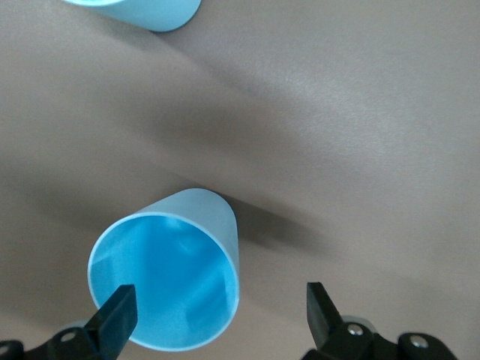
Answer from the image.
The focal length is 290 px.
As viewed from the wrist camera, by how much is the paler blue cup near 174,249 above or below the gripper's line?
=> Up by 0.1 in
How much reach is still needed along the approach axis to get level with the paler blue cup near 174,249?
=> 2.1 in
